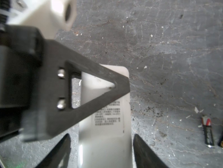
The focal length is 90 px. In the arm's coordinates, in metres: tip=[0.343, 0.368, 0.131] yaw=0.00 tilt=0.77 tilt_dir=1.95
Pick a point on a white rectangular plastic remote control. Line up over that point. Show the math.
White rectangular plastic remote control: at (104, 145)
Spot straight below the gripper: (100, 138)
Error right in the picture ≈ 0.006 m
Error up in the picture ≈ -0.003 m
Picture right, in the arm's axes = (cos(yaw), sin(yaw)) = (cos(0.00), sin(0.00)) = (1.000, 0.000)
Picture up, in the arm's axes = (-sin(yaw), cos(yaw)) = (0.000, 1.000)
Move = error right × picture right + error up × picture up = 0.006 × (1.000, 0.000) + (-0.003) × (0.000, 1.000) = (0.006, -0.003) m
New position = tip + move = (0.343, 0.368) + (0.006, -0.003) = (0.349, 0.365) m
Length of the move = √(0.006² + (-0.003)²) = 0.007 m
Already lined up (within 0.02 m)? 0.007 < 0.02, so yes
